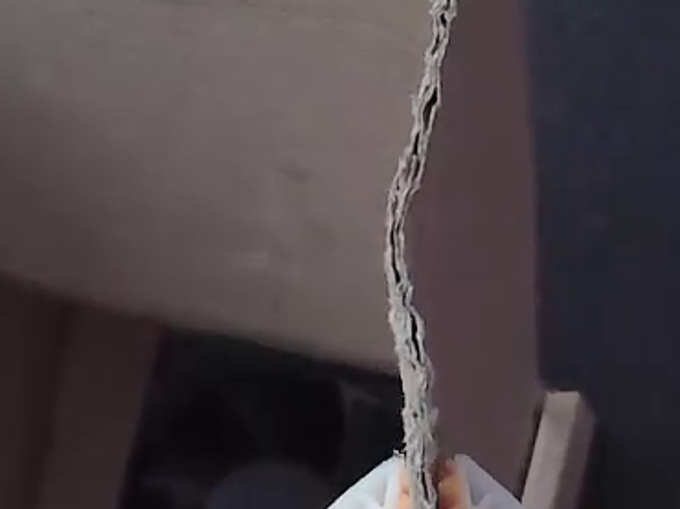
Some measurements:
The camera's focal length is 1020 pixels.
The spot at <598, 274> lies at roughly 278 mm from the camera.
Behind the spot at <4, 269>, at a greater camera distance, sits the spot at <43, 476>, by 65 mm.
The estimated depth of the spot at <616, 418> from the camera is 267 mm.
The z-distance from the camera to the spot at <612, 291> is 275 mm.
The camera depth at the spot at <57, 449> is 311 mm.
